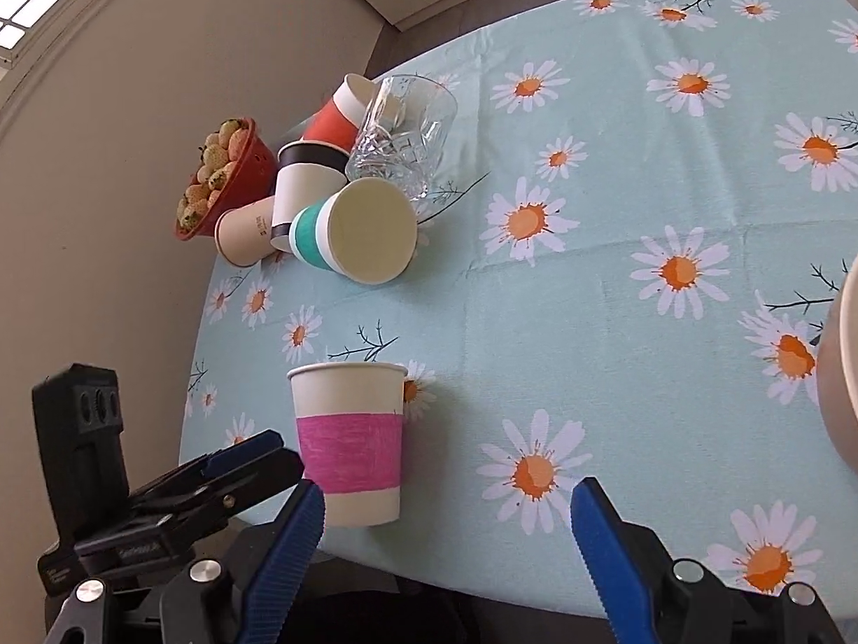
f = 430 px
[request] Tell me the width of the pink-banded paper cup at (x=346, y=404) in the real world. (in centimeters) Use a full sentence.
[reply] The pink-banded paper cup at (x=346, y=404) is roughly 6.0 centimeters across.
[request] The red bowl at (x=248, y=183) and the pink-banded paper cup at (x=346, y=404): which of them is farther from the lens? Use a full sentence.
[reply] Seen from the camera, of the red bowl at (x=248, y=183) and the pink-banded paper cup at (x=346, y=404) the further one is the red bowl.
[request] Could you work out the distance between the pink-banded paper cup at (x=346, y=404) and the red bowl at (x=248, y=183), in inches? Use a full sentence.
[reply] The direct distance between the pink-banded paper cup at (x=346, y=404) and the red bowl at (x=248, y=183) works out to 14.9 inches.
